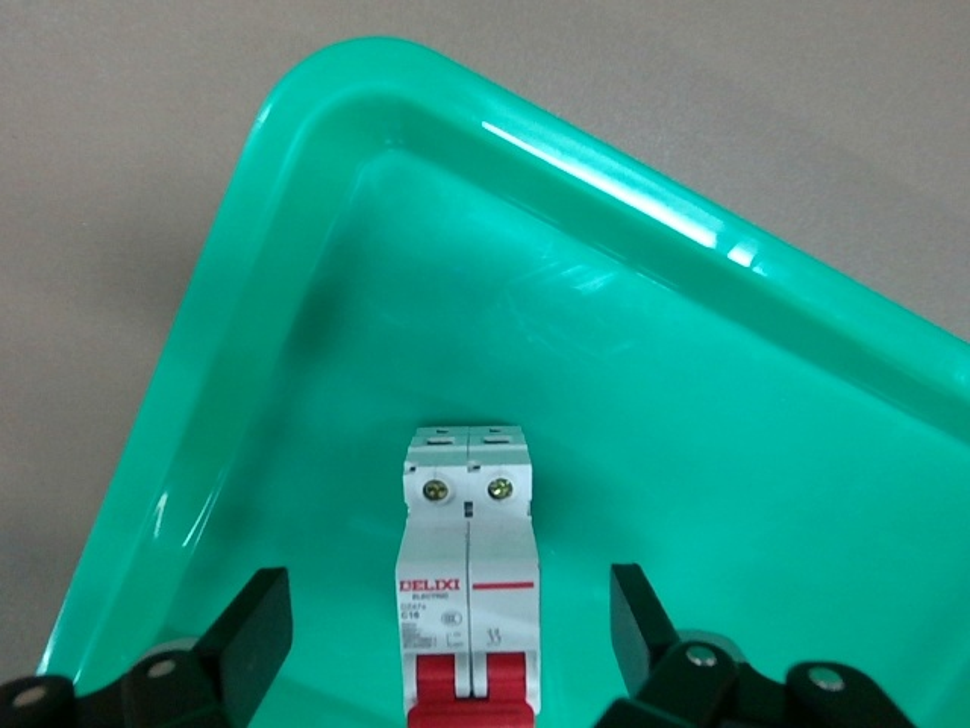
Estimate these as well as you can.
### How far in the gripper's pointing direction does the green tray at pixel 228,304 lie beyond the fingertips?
0.008 m.

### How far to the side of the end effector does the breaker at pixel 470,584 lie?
Right by 0.006 m.

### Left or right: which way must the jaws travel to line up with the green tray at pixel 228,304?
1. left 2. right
1.

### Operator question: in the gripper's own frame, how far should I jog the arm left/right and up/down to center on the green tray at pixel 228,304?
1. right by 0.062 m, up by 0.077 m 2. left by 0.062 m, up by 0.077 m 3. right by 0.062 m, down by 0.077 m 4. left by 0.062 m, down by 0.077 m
2.

